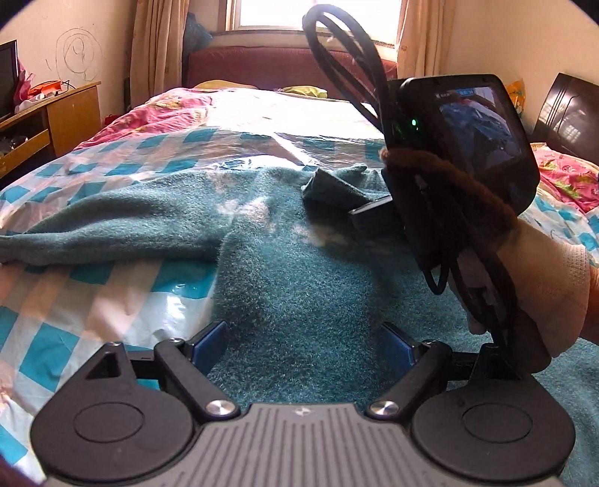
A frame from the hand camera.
Prompt: Depth of pixel (489, 150) from the viewer?
Response: ~10.5 cm

Prompt: How far off is pixel (483, 222) from pixel (243, 137)?
Response: ~43.6 cm

Prompt: what is distance of pixel (494, 102) to the camera
Response: ~10.5 cm

Prompt: Which one is farther, camera-wise: pixel (243, 137) or pixel (183, 118)?
Response: Pixel (183, 118)

